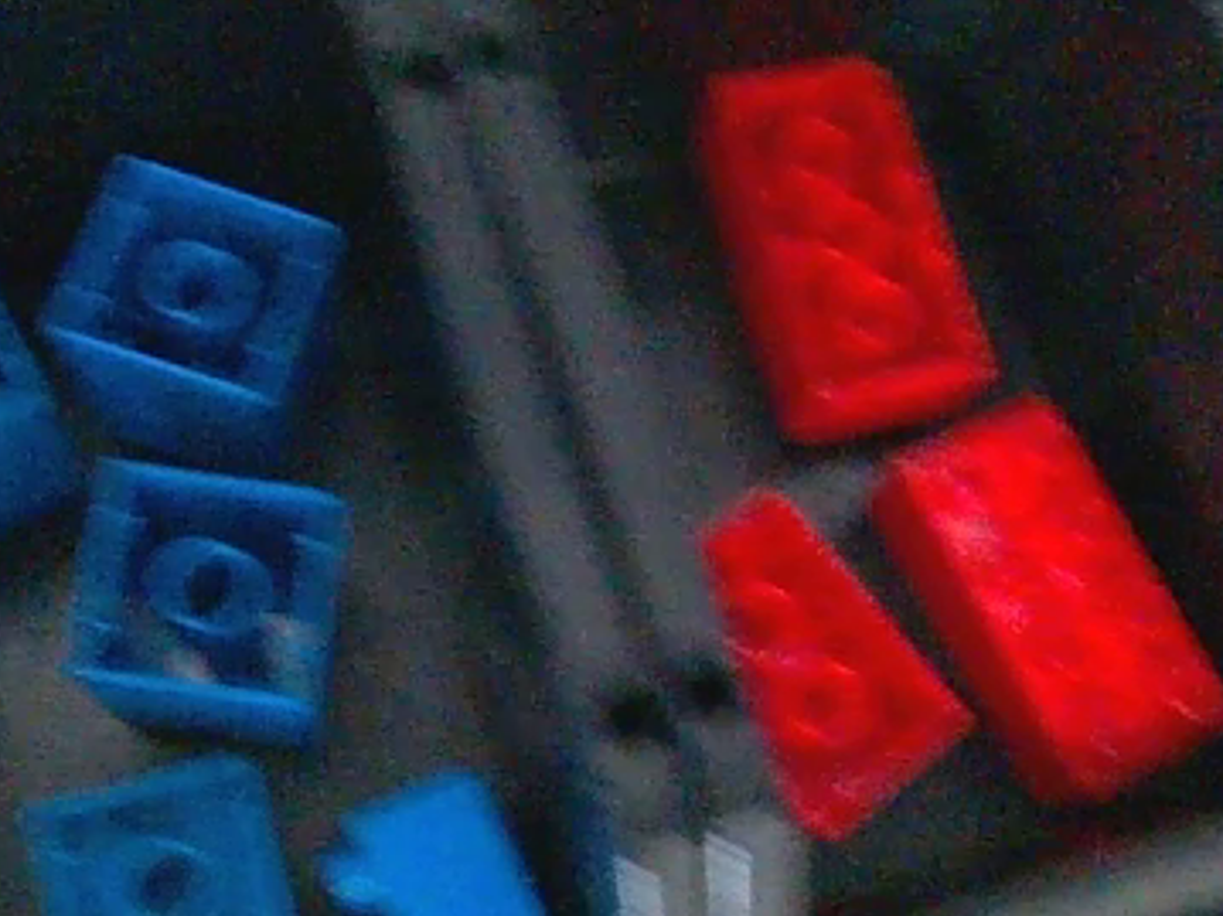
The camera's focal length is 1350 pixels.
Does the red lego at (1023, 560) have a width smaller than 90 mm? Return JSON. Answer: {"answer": true}
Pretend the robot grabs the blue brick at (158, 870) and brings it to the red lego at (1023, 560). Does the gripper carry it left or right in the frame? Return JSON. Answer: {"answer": "right"}
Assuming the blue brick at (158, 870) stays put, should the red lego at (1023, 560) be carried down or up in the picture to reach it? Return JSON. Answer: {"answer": "down"}
